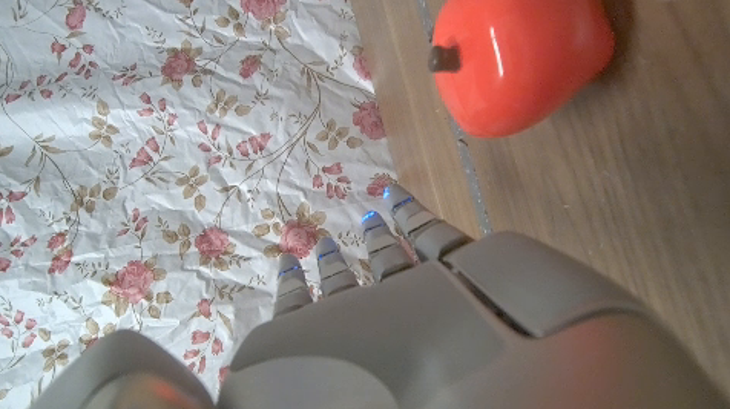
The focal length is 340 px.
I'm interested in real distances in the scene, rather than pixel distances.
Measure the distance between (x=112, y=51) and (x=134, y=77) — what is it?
0.07 metres

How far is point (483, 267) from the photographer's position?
0.239 feet

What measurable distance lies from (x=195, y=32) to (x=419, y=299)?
2.089 feet

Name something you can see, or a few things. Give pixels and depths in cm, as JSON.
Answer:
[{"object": "ball", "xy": [523, 43], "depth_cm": 11.1}]

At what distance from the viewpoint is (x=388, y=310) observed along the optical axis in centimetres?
6.7

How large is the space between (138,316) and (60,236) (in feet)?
0.55

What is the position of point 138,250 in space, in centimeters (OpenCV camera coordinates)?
(-33.1, 6.2, 46.7)

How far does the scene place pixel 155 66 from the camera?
0.53 metres

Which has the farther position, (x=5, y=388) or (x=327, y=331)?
(x=5, y=388)

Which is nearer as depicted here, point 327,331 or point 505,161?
point 327,331

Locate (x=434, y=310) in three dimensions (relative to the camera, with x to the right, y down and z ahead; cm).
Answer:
(1.3, 1.8, 6.4)

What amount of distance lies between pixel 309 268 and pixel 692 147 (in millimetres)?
424

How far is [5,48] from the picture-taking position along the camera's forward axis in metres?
0.52

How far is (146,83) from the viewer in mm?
522

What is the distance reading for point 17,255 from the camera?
0.45 meters

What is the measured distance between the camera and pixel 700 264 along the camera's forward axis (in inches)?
4.78

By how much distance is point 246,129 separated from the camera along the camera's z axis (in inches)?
20.52

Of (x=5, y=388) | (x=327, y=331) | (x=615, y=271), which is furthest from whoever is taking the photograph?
(x=5, y=388)
